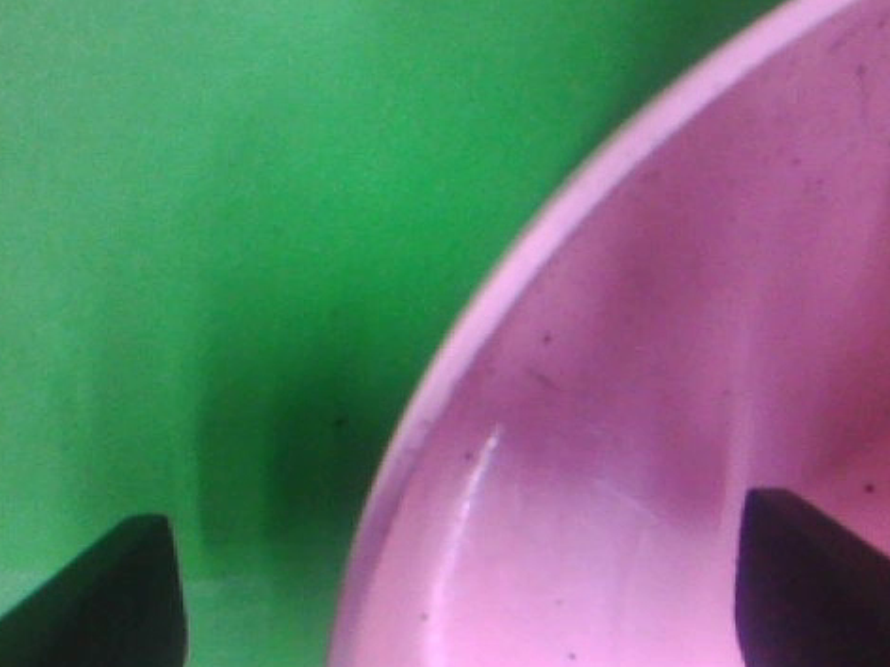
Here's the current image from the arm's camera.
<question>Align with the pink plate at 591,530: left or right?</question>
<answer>Right</answer>
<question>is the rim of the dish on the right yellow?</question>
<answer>No, the rim is pink.</answer>
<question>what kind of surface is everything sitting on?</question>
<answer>A plain green surface, though it's too close up to tell what it's made of.</answer>
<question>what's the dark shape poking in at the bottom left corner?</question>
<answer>It looks like one of the gripper's own fingers.</answer>
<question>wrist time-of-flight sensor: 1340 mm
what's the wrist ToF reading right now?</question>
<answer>The wrist ToF sensor reads 1340 mm.</answer>
